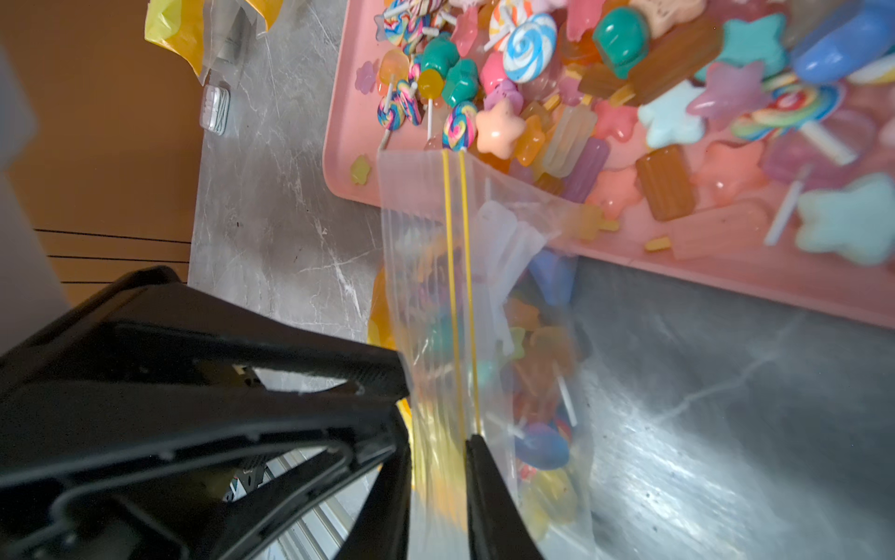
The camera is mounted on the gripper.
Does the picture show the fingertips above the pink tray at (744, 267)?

No.

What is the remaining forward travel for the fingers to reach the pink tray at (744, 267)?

The along-axis distance from the fingertips to the pink tray works out to 1.5 inches.

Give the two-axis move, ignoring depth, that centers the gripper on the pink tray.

Before approaching the pink tray, the arm must first move 4.3 inches right and 1.6 inches up.

